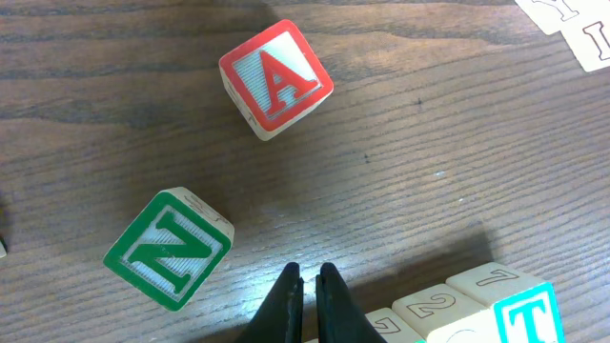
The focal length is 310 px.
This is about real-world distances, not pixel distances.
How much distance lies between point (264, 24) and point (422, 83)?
0.08 m

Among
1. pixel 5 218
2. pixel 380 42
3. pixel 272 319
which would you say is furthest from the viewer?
pixel 380 42

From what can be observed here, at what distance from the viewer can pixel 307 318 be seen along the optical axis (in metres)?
0.14

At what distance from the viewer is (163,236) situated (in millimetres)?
97

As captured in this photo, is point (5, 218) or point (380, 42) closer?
point (5, 218)

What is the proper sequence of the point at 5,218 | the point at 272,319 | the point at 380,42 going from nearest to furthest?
1. the point at 272,319
2. the point at 5,218
3. the point at 380,42

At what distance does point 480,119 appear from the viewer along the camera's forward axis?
0.508ft

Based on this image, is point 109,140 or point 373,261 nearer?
point 109,140

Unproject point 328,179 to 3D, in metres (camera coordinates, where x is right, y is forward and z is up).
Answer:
(0.009, 0.138, -0.003)

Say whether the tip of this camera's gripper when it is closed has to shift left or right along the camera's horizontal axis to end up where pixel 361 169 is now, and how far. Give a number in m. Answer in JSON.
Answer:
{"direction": "right", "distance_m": 0.026}

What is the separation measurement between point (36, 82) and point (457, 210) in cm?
18.7

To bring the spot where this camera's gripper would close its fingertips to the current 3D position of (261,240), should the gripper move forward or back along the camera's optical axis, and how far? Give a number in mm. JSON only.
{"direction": "forward", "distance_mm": 37}

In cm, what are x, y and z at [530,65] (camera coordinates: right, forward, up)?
(11.8, 16.1, 5.6)

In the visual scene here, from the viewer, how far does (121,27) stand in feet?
0.40

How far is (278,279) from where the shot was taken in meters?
0.08

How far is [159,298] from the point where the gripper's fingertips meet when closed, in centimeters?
4.5

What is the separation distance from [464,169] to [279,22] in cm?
11.1

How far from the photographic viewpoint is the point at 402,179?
5.74 inches

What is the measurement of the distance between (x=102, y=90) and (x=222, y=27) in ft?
0.18

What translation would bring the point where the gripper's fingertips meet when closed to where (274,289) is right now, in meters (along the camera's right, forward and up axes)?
(-0.007, -0.017, 0.004)

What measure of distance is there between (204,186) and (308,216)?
0.05 metres

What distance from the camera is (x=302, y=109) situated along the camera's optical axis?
0.11 metres

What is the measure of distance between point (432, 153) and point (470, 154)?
0.02 m

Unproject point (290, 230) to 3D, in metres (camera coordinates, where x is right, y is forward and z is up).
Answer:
(-0.007, 0.135, -0.025)

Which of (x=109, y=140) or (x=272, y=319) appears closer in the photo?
(x=272, y=319)

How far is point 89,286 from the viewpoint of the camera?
11.8 centimetres

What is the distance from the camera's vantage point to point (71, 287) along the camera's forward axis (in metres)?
0.12
